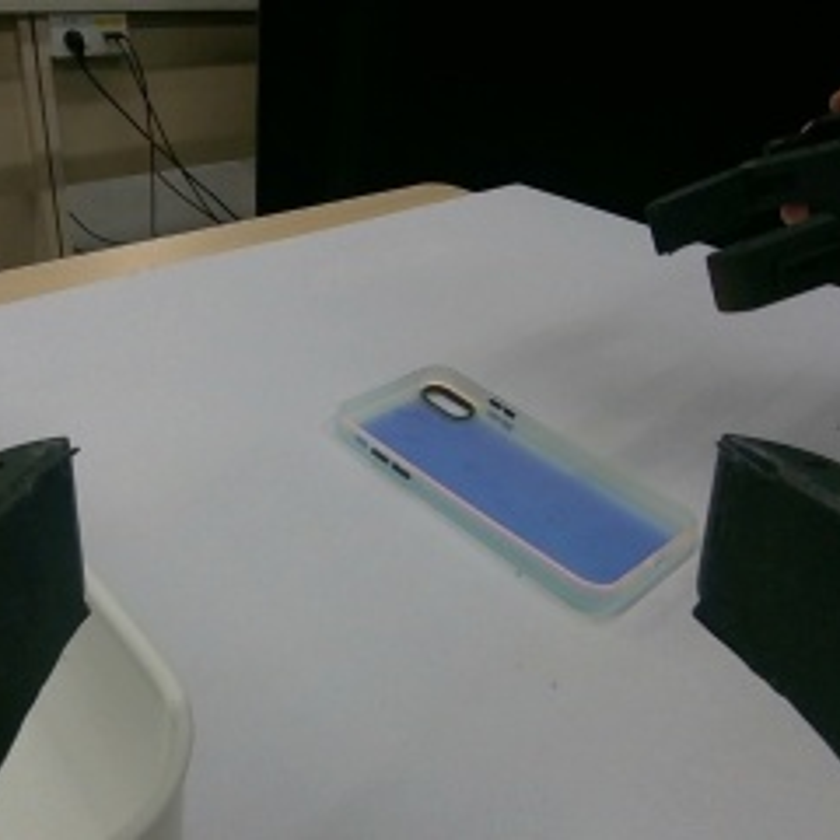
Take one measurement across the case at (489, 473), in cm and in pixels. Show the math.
Real size: about 15.6 cm
Opposite edges: (364, 396), (659, 577)
Size in the image = sqrt((659 - 364)^2 + (577 - 396)^2) = 346 px
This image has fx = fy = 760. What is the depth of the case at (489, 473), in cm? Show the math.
Depth = focal length * real size / size in the image = 760 * 15.6 / 346 = 34.3 cm
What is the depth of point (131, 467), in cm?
31.5
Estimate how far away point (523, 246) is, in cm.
56.7
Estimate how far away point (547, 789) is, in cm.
20.8
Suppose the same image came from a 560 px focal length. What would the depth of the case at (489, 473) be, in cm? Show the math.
Depth = focal length * real size / size in the image = 560 * 15.6 / 346 = 25.2 cm
